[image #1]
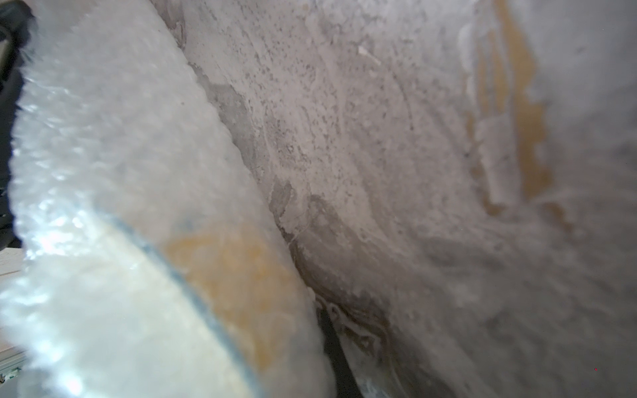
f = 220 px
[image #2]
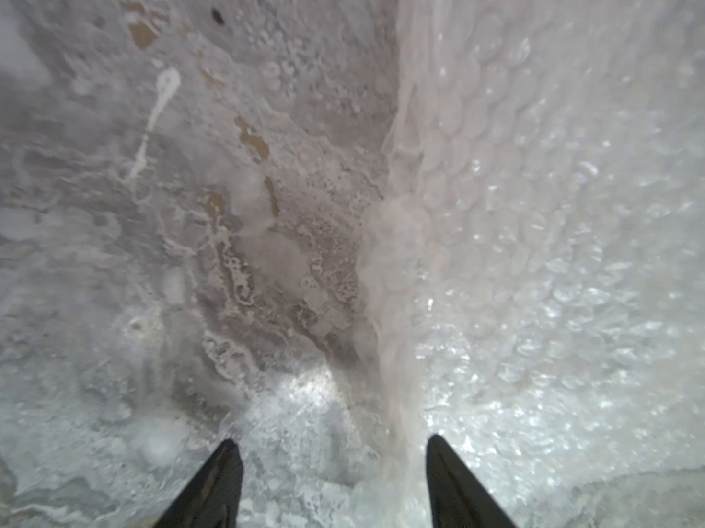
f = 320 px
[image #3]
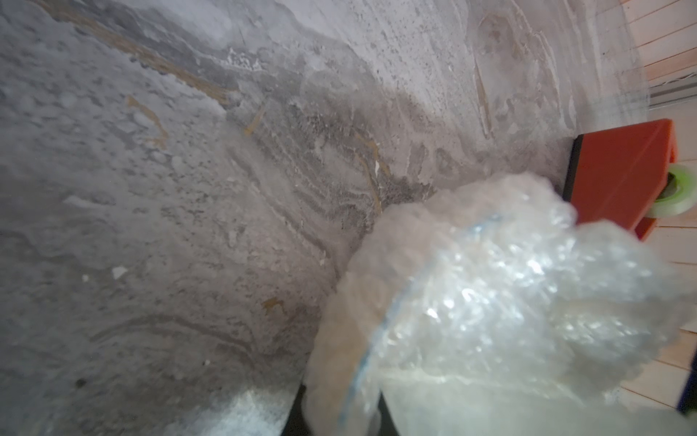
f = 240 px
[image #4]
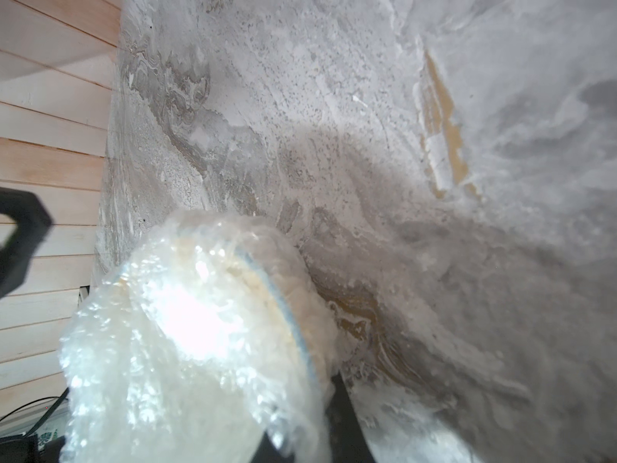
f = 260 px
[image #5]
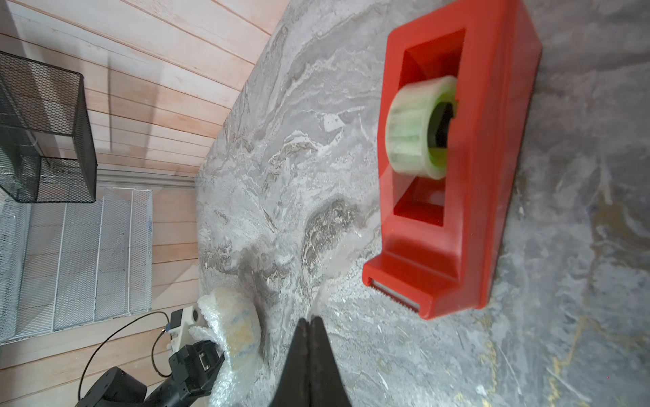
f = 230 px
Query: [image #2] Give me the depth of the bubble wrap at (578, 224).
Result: About 0.118 m
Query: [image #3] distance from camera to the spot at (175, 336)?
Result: About 0.084 m
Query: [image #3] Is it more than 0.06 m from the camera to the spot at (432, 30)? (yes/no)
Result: Yes
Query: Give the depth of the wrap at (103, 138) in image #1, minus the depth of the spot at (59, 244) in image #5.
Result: -0.509 m
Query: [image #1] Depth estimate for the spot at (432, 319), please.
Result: About 0.066 m
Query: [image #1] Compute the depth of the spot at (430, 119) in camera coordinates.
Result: About 0.060 m
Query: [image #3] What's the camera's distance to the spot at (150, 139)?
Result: About 0.079 m
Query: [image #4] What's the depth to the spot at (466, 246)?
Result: About 0.087 m
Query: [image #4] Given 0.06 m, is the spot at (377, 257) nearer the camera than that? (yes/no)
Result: No
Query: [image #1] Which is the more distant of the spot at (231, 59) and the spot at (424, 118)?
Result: The spot at (231, 59)
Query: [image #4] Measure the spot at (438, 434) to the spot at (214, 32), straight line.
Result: About 0.269 m
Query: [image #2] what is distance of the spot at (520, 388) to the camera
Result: About 0.131 m
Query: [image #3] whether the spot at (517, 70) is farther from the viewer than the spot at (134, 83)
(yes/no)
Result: Yes
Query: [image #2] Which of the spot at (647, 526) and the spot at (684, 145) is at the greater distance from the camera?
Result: The spot at (647, 526)
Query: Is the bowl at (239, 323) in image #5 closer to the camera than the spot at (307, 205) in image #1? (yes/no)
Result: No
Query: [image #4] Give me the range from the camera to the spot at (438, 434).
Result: About 0.093 m
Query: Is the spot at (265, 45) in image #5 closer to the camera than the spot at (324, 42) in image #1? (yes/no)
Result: No
